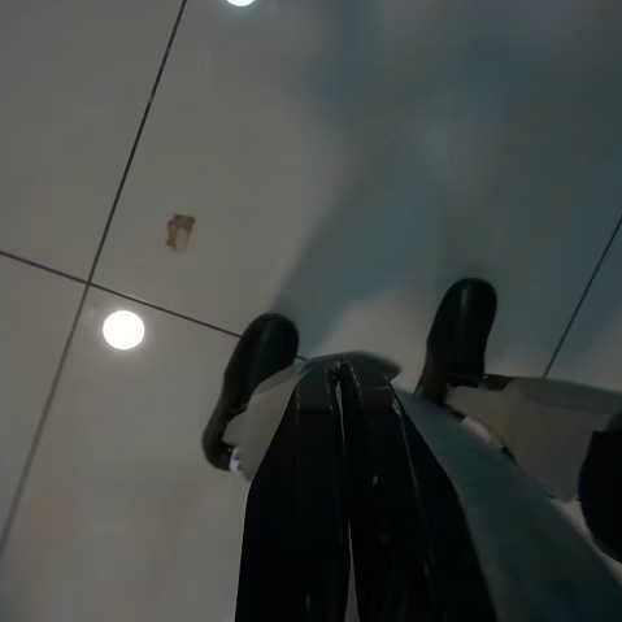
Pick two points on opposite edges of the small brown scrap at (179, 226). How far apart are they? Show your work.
Actual size ≈ 4.2 cm
Edge pixels: (172, 250), (184, 214)
Apparent size = √((184 − 172)² + (250 − 214)²) = 38 px
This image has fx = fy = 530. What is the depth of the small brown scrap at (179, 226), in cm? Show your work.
Distance = focal length × actual size ÷ apparent size = 530 × 4.2 ÷ 38 = 58.6 cm
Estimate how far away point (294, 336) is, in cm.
62.1
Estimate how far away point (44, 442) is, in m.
0.62
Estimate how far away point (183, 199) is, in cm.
59.0
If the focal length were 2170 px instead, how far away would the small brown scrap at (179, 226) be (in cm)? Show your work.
Distance = focal length × actual size ÷ apparent size = 2170 × 4.2 ÷ 38 = 239.8 cm
